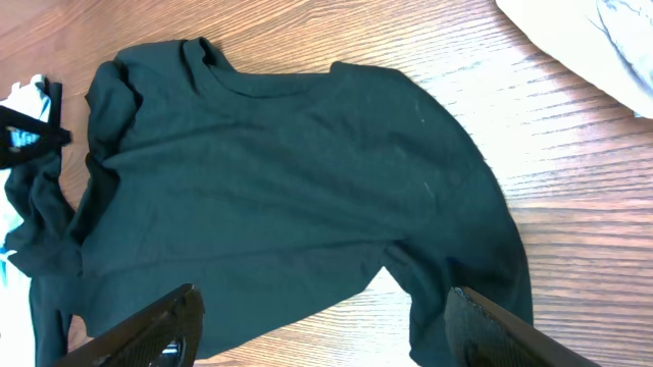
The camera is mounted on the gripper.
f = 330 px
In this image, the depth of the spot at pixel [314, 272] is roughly 13.2 inches.
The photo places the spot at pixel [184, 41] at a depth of 15.5 inches.
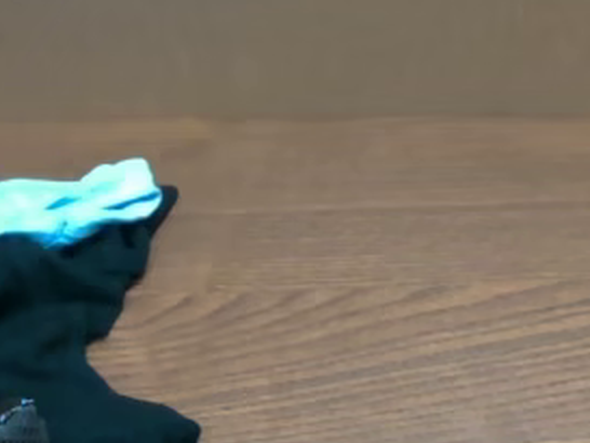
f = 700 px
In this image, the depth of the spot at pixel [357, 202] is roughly 19.2 inches.
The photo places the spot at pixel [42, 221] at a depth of 15.9 inches.
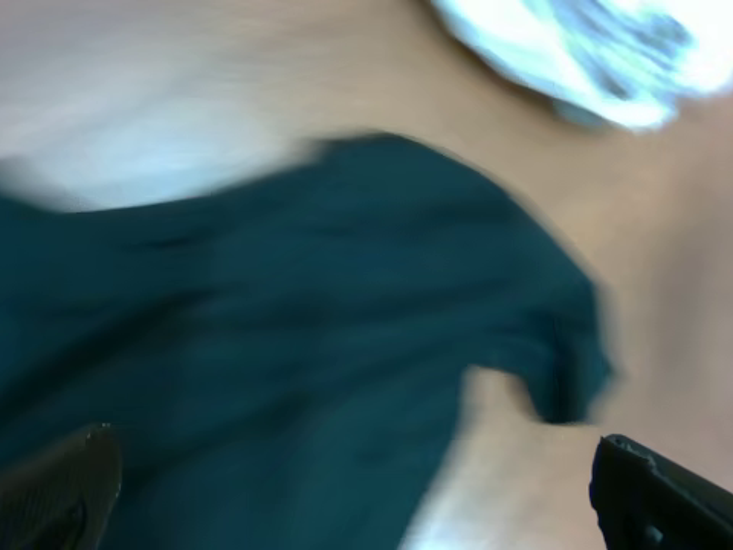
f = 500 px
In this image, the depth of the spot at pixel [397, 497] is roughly 13.0 inches.
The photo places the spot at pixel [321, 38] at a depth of 12.8 inches.
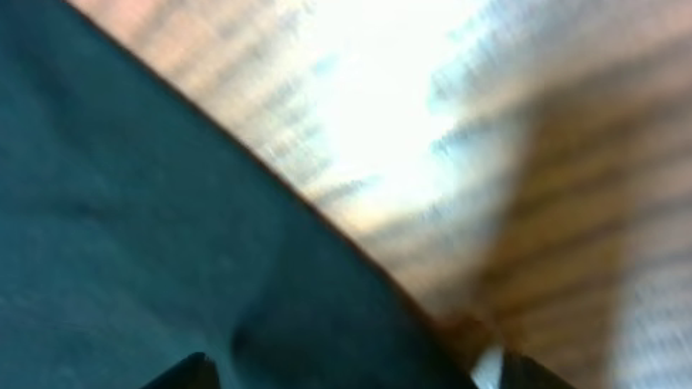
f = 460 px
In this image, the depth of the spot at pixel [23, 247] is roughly 4.9 inches.
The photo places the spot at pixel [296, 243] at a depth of 4.0 inches.
